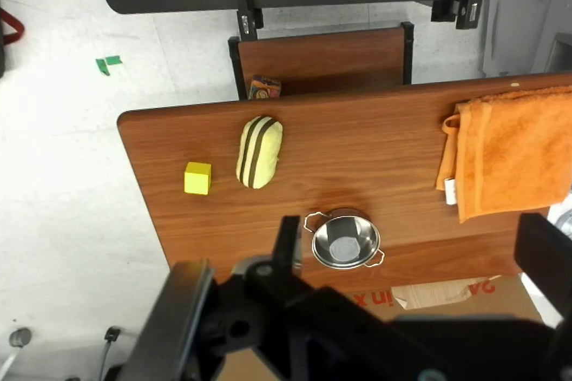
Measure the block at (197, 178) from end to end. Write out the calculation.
Physical size ~ 4.1 cm
Edge pixels: (196, 194), (199, 162)
Size in pixels = sqrt((199 - 196)**2 + (194 - 162)**2) = 32 px
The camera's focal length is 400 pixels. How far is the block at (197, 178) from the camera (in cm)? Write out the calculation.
Depth = focal length * physical size / size in pixels = 400 * 4.1 / 32 = 51.2 cm
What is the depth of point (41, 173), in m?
1.291
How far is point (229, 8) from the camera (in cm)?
46.0
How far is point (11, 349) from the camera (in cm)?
170.8
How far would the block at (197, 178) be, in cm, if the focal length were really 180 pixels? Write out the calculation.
Depth = focal length * physical size / size in pixels = 180 * 4.1 / 32 = 23.1 cm
